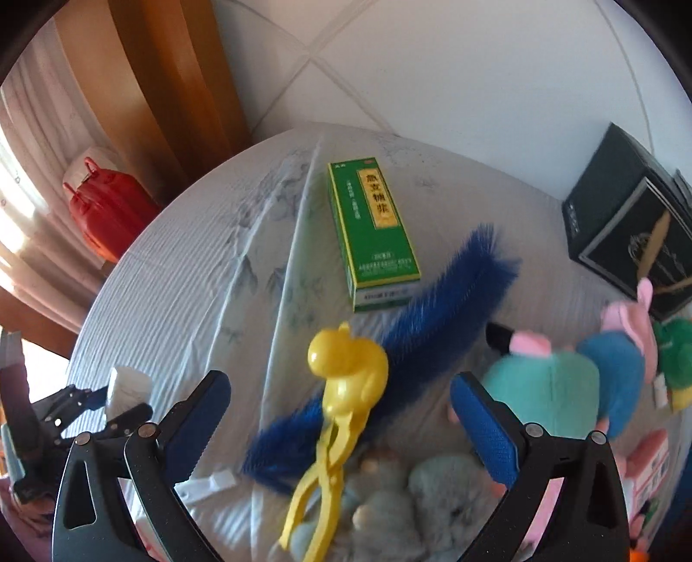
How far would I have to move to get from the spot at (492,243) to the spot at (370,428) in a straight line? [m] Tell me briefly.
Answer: Close to 0.22 meters.
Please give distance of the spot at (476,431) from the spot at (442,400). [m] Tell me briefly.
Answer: I get 0.11 meters.
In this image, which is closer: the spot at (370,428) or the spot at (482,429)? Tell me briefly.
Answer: That would be the spot at (482,429).
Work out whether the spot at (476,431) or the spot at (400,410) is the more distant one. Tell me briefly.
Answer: The spot at (400,410) sits farther back.
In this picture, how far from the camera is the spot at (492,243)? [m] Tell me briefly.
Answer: The depth is 0.25 meters.
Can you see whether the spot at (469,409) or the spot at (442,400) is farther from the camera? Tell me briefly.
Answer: Probably the spot at (442,400).
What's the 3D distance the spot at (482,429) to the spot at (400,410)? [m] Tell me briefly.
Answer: Close to 0.11 meters.
